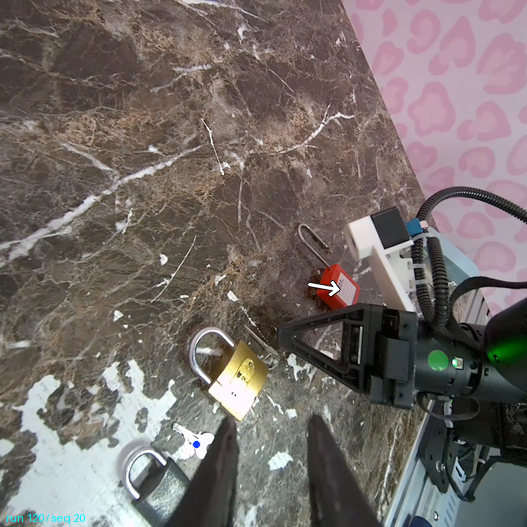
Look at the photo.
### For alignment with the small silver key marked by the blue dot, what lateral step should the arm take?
Measured left/right from the fingertips, the small silver key marked by the blue dot sits 6 cm to the left.

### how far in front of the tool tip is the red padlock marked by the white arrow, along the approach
Projected onto the approach axis, the distance from the fingertips to the red padlock marked by the white arrow comes to 22 cm.

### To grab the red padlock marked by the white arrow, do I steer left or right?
To center on the red padlock marked by the white arrow, the arm must translate right.

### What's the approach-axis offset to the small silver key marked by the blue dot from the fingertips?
In the gripper's forward direction, the gap from the tips to the small silver key marked by the blue dot measures 8 cm.

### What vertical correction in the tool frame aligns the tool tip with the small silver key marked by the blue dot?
Aligning the fingers with the small silver key marked by the blue dot, as seen in the wrist camera, takes a vertical move of 13 cm down.

